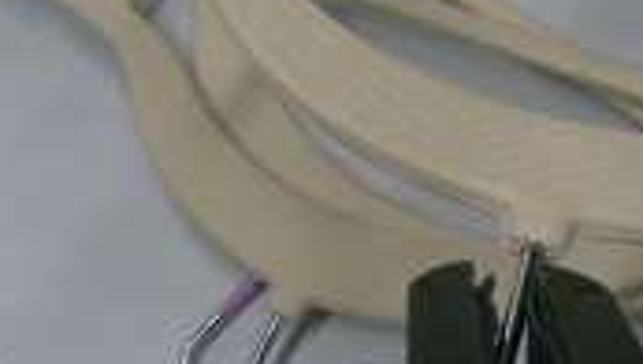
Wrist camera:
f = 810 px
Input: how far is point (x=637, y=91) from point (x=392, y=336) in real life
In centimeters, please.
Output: 7.2 cm
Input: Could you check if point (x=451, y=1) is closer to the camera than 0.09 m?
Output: no
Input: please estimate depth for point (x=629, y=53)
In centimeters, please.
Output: 17.0 cm
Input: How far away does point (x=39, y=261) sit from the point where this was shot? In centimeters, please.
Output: 18.9 cm
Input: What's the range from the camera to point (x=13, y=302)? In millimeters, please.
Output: 187 mm
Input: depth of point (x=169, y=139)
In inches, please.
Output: 7.3 in
